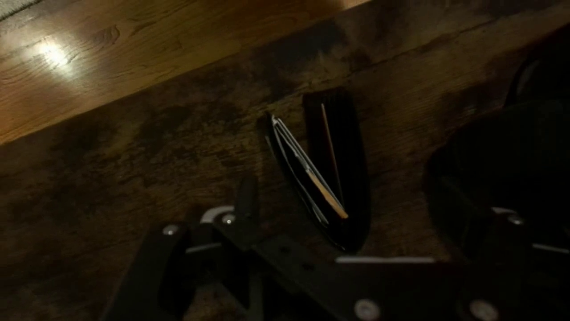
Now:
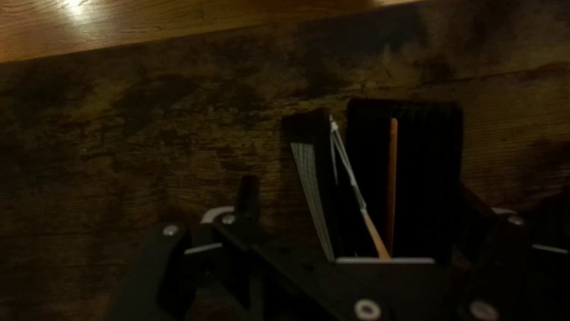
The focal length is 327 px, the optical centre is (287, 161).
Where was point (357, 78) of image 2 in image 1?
[304, 79]
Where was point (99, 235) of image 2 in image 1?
[144, 237]
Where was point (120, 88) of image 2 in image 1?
[136, 125]
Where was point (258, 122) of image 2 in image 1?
[242, 126]
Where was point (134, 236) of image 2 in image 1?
hidden
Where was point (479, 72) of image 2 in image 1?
[389, 54]
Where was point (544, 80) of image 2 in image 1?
[437, 49]
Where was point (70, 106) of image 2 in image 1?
[103, 147]
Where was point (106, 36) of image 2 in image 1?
[98, 84]
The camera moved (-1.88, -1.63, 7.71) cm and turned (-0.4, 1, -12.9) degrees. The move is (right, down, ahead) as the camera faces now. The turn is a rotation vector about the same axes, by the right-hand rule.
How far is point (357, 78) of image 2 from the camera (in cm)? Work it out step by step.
Match in image 1: (304, 79)
Lens distortion: small
Without the rotation = (304, 79) rotated by (0.4, -1, 12.9) degrees = (316, 82)
Parallax in x = 316 - 357 = -41 px
Pixels from centre = 316 - 287 = 29 px
Depth = (focal length · move right - pixels from centre · move ahead) / parallax = (327 · (-1.88) - 29 · 7.71) / (-41) = (-614.76 - 223.59) / (-41) = -838.35 / (-41) = 20.4 cm
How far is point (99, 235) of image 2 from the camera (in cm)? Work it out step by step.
Match in image 1: (144, 237)
Lens distortion: small
Without the rotation = (144, 237) rotated by (0.4, -1, 12.9) degrees = (124, 201)
Parallax in y = 201 - 235 = -34 px
Pixels from centre = 201 - 161 = 40 px
Depth = (focal length · move down - pixels from centre · move ahead) / parallax = (327 · (-1.63) - 40 · 7.71) / (-34) = (-533.01 - 308.4) / (-34) = -841.41 / (-34) = 24.7 cm
